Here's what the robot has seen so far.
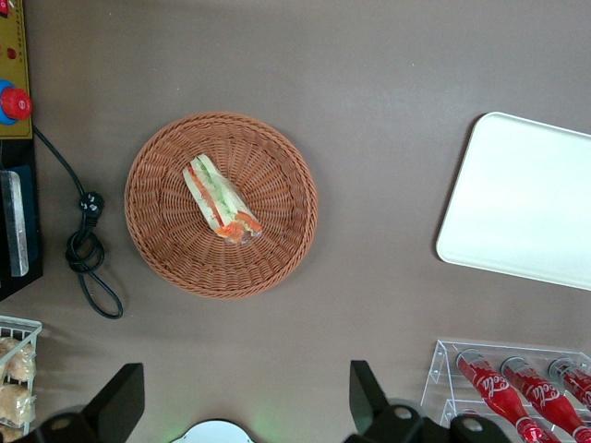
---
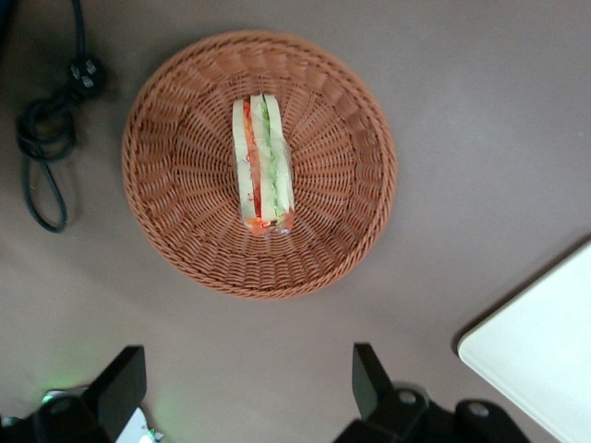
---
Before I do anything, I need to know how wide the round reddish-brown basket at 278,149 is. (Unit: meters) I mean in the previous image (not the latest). roughly 0.296 meters
